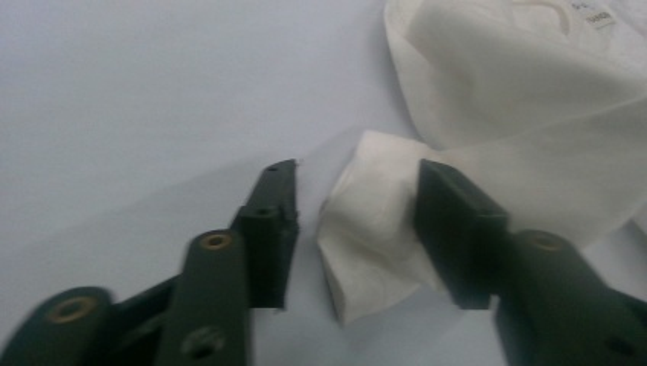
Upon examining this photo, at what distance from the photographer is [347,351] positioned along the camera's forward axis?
0.333ft

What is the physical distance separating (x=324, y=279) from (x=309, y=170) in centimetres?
3.9

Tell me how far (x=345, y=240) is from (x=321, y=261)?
1.2cm

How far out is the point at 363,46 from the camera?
5.86 inches

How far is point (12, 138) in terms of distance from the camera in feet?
0.31

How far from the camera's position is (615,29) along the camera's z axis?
21.6 centimetres

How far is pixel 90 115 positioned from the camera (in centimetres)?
10.4

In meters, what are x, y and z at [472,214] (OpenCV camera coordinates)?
(0.031, 0.007, 0.069)

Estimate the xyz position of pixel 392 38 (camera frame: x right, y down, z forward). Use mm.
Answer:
(30, -62, 141)

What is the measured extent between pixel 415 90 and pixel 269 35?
63 millimetres

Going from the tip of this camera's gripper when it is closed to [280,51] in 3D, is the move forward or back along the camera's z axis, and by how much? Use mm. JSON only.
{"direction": "forward", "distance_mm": 23}

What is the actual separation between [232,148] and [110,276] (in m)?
0.05

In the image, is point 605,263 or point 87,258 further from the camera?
point 605,263

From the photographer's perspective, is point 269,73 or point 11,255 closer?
point 11,255

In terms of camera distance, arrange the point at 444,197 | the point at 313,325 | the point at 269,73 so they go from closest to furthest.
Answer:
the point at 444,197 < the point at 313,325 < the point at 269,73

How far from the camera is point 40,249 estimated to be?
0.287 ft

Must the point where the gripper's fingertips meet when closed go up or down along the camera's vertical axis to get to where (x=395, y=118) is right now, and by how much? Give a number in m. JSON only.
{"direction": "up", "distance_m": 0.029}

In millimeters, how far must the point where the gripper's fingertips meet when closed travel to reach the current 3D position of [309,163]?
20

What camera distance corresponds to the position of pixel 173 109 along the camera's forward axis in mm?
112

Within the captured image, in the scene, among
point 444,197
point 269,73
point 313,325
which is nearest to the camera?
point 444,197

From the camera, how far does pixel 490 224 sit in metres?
0.07

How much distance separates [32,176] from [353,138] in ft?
0.33

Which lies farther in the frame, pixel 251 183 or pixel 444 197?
pixel 251 183

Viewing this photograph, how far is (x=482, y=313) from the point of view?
119mm

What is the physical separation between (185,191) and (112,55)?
5.5cm

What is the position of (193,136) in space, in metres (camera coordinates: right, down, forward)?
(-0.044, -0.016, 0.111)

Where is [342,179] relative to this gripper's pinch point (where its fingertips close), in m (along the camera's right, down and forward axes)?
(-0.003, -0.003, 0.004)
